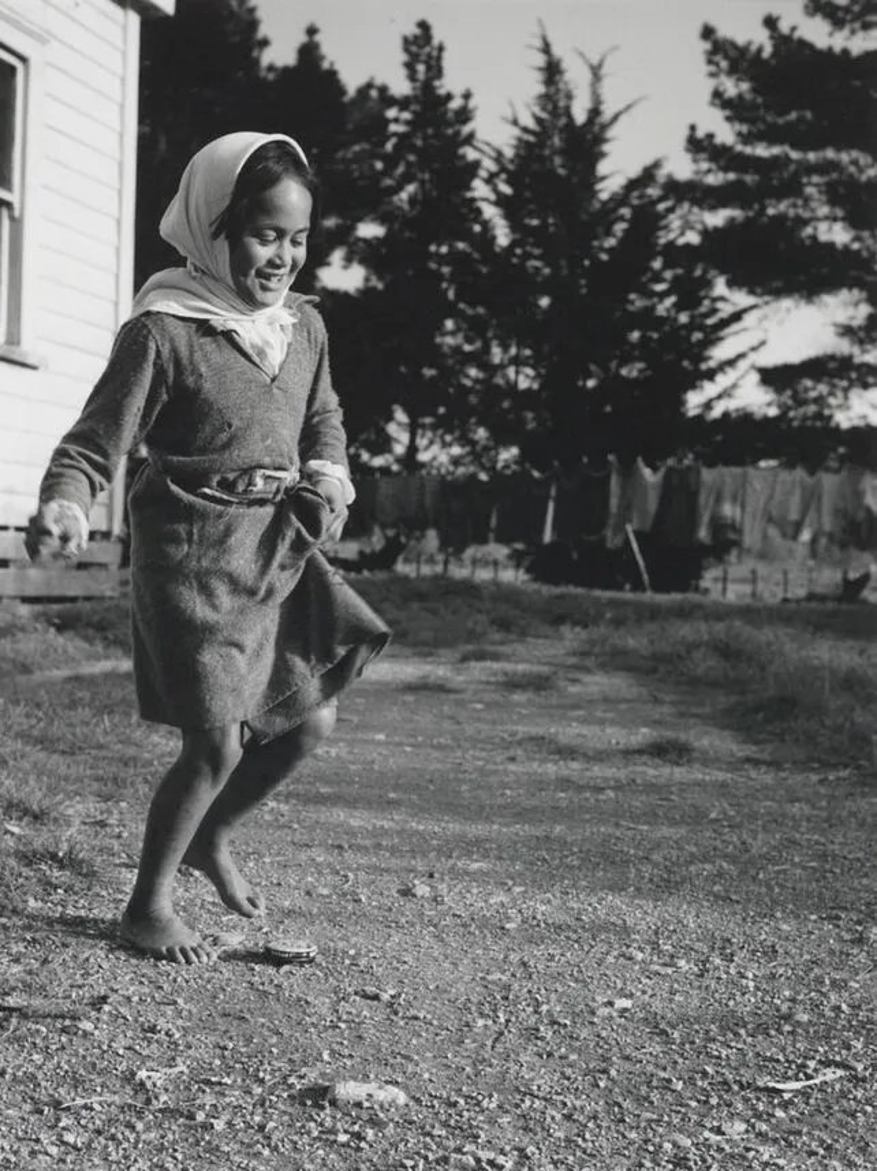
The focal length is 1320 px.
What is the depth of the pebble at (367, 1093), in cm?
198.8
